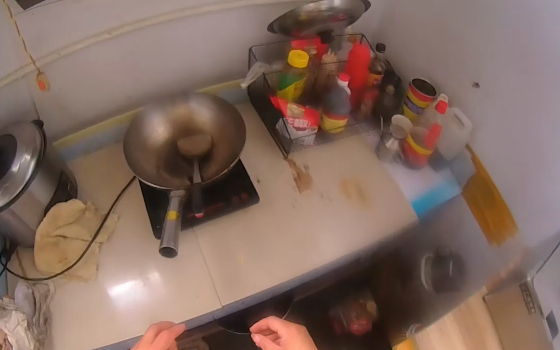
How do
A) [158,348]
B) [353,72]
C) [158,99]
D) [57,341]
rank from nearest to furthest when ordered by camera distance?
[158,348]
[57,341]
[158,99]
[353,72]

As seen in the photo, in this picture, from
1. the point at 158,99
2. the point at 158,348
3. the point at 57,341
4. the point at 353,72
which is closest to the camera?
the point at 158,348

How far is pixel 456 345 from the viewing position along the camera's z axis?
0.538 m

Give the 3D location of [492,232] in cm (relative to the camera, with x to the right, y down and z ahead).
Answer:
(71.7, 16.0, 83.2)

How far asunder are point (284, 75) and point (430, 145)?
0.476 meters

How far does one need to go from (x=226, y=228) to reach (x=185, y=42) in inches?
21.55

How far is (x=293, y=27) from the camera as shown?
2.762 feet

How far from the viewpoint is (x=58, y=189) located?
0.613 meters

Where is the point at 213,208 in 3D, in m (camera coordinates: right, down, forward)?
(-0.158, 0.078, 0.721)

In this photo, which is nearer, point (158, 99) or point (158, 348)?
point (158, 348)

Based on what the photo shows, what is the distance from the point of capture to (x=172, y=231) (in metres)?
0.540

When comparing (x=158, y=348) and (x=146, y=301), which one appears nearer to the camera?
(x=158, y=348)

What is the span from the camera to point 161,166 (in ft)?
2.557

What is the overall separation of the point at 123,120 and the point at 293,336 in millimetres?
752

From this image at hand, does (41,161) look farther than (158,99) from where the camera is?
No

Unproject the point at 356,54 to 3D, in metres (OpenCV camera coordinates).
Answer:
(0.235, -0.369, 0.865)

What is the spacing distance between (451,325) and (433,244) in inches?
16.38

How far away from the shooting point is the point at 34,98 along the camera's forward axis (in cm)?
69.2

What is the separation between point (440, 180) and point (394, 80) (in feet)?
1.190

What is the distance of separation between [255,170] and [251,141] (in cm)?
10.3

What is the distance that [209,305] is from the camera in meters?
0.635

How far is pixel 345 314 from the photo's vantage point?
1.005m

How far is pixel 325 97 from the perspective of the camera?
2.862ft
